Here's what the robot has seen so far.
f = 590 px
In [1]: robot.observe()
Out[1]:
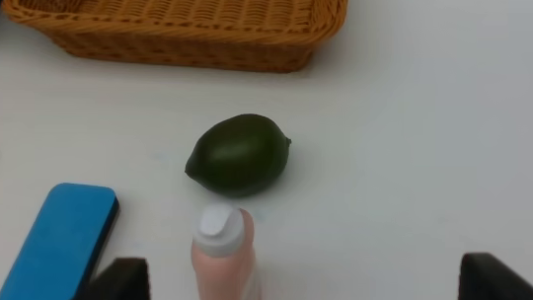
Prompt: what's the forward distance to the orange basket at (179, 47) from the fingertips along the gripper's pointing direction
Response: About 39.6 centimeters, forward only.

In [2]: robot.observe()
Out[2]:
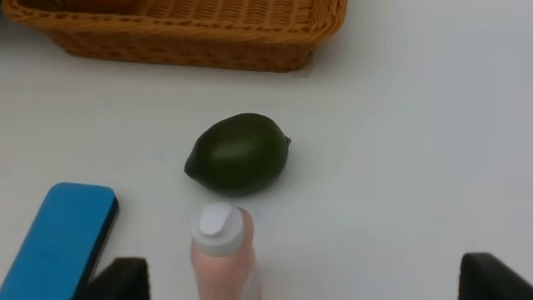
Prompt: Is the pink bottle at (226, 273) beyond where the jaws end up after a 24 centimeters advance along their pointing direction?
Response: no

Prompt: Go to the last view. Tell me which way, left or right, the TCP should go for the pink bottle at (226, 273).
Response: I'd say left.

